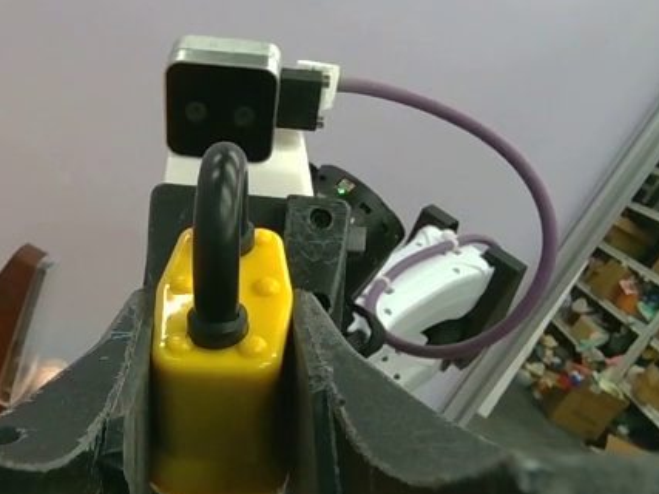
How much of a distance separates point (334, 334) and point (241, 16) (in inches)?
26.54

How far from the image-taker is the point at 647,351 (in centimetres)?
519.5

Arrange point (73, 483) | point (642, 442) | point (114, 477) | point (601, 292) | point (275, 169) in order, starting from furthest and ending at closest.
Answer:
point (601, 292) → point (642, 442) → point (275, 169) → point (114, 477) → point (73, 483)

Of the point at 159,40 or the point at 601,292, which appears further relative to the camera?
the point at 601,292

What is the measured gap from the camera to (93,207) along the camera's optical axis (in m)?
0.775

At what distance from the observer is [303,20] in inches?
28.91

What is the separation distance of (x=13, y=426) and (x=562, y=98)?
0.795m

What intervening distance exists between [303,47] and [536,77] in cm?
26.2

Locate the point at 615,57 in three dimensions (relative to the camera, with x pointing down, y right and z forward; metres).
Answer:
(-0.210, 0.311, 0.778)

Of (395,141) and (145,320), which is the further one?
(395,141)

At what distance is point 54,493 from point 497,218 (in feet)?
2.615

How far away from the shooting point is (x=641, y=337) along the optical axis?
5.111 meters

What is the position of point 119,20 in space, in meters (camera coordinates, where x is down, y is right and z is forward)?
(-0.254, -0.235, 0.715)

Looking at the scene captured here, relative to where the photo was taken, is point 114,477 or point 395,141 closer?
point 114,477

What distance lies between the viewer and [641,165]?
0.802 metres

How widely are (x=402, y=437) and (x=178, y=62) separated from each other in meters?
0.191

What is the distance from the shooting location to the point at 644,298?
18.173ft

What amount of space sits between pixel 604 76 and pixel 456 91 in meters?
0.163

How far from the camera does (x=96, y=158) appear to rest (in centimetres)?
75.8

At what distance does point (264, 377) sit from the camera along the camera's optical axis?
0.111 meters

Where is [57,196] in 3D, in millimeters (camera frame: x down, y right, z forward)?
(-60, -328, 767)

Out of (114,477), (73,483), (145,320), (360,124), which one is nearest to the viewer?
(73,483)

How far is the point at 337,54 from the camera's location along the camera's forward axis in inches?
29.47
